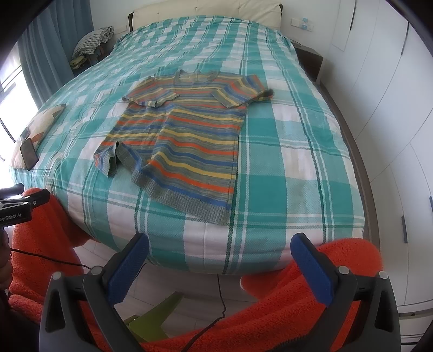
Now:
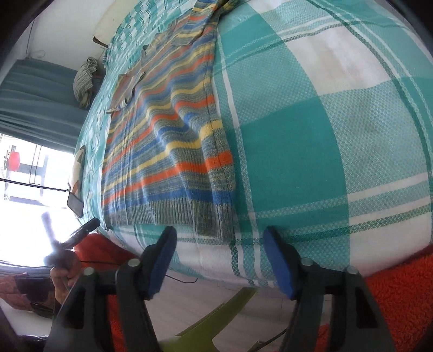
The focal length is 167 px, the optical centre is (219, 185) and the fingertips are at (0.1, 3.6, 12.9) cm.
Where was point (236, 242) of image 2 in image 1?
[234, 225]
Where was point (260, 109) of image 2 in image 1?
[260, 171]
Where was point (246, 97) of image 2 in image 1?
[256, 163]
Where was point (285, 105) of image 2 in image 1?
[271, 175]
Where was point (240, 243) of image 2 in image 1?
[236, 226]
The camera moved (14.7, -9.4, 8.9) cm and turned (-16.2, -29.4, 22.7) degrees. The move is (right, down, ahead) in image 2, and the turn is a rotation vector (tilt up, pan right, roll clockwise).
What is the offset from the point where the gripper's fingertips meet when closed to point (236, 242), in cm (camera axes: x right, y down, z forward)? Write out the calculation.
Match in image 1: (234, 225)
Lens distortion: small
Without the rotation = (234, 225) rotated by (16.2, 29.4, -22.7) degrees = (339, 150)
Shift in x = 339 − 236 = 103 px
Pixels from centre = 339 − 219 = 120 px
Depth = (focal length × move right − pixels from centre × move ahead) / shift = (167 × 14.7 − 120 × 8.9) / 103 = (2454.9 − 1068) / 103 = 1386.9 / 103 = 13.5 cm
Right of the camera ≈ 1.4 cm
Down from the camera ≈ 4.8 cm
From the fingertips = (right, down, depth) − fingertips = (1.4, 4.8, 13.5) − (0.1, 3.6, 12.9) = (1.3, 1.2, 0.6) cm
Is that point where the fingertips would close? maybe
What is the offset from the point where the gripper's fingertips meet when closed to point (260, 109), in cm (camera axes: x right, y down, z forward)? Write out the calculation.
Match in image 1: (260, 171)
Lens distortion: small
Without the rotation = (260, 171) rotated by (16.2, 29.4, -22.7) degrees = (358, 64)
Shift in x = 358 − 260 = 98 px
Pixels from centre = 358 − 219 = 139 px
Depth = (focal length × move right − pixels from centre × move ahead) / shift = (167 × 14.7 − 139 × 8.9) / 98 = (2454.9 − 1237.1) / 98 = 1217.8 / 98 = 12.4 cm
Right of the camera ≈ 3.4 cm
Down from the camera ≈ -6.4 cm
From the fingertips = (right, down, depth) − fingertips = (3.4, -6.4, 12.4) − (0.1, 3.6, 12.9) = (3.3, -10.0, -0.5) cm
Is that point where the fingertips would close? no
